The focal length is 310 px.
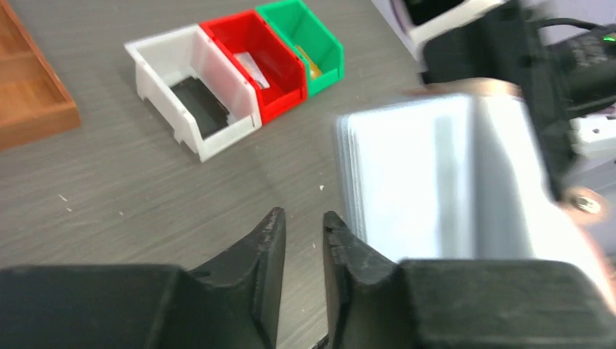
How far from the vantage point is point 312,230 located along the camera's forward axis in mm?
512

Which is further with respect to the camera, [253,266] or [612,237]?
[612,237]

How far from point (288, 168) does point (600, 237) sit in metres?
0.774

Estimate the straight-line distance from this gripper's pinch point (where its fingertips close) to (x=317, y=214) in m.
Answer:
0.382

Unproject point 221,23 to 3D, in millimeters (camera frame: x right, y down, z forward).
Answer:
(-142, -253, 516)

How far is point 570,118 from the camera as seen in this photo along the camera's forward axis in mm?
172

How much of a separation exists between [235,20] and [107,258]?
16.35 inches

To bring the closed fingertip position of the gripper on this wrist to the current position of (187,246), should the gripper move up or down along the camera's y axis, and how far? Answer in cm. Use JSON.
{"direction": "down", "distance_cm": 7.6}

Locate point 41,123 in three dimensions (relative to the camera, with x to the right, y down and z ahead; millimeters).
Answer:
(-325, -64, 378)

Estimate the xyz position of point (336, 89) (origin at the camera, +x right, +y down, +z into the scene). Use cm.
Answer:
(6.3, -18.8, 68.2)

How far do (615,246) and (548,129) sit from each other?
860 mm

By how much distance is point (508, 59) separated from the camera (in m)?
0.167

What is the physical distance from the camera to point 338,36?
767 mm

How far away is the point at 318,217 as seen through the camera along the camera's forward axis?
527mm

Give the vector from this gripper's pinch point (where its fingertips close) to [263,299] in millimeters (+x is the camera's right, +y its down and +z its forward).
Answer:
(-10, 16, -63)

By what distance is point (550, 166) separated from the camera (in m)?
0.144

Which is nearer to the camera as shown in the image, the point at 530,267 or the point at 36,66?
the point at 530,267

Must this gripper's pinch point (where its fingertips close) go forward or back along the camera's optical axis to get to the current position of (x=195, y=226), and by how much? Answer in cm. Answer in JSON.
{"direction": "forward", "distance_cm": 28.7}

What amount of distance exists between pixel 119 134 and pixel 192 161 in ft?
0.346

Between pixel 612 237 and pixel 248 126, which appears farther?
pixel 612 237

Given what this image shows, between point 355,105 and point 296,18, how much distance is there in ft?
0.707

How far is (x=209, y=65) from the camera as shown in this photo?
20.03 inches

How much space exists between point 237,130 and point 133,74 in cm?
18.9

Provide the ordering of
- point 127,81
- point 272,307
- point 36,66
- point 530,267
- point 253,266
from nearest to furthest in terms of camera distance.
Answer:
point 530,267 < point 253,266 < point 272,307 < point 36,66 < point 127,81

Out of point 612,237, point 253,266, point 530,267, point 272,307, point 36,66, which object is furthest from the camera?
point 612,237

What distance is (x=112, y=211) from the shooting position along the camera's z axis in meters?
0.398

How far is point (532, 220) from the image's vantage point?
11.7cm
